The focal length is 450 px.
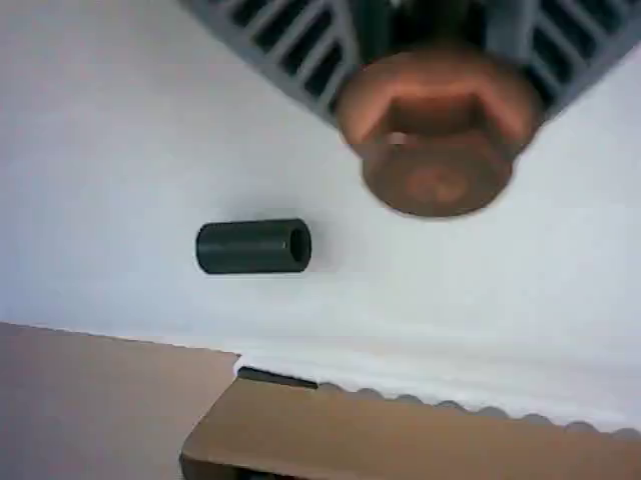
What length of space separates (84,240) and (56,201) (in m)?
0.026

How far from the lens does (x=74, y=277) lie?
0.234 meters

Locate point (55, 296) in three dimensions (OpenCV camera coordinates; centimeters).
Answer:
(-13.4, 2.9, 23.0)

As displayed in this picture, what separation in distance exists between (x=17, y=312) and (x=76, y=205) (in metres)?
0.060

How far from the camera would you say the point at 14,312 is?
0.225 meters

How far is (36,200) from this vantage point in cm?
23.9

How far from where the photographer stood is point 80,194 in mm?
238

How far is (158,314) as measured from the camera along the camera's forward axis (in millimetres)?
234

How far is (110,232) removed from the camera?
0.780 ft

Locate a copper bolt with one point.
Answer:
(436,135)

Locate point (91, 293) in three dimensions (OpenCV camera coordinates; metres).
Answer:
(-0.118, 0.027, 0.234)

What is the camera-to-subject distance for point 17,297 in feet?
0.742

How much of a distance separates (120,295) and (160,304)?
0.021 m

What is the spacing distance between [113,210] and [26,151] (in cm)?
5.6

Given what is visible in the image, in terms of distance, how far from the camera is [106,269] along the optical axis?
0.236 m
